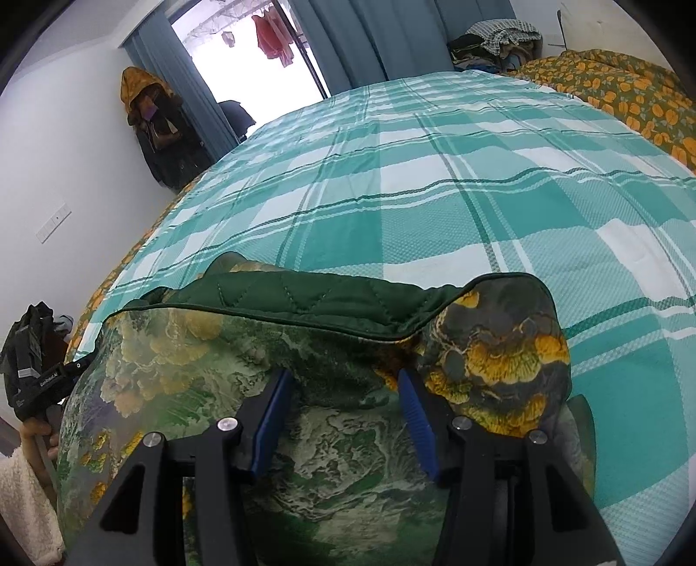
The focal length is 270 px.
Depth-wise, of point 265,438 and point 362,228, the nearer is point 265,438.
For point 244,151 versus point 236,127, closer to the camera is point 244,151.
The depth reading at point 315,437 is 4.2in.
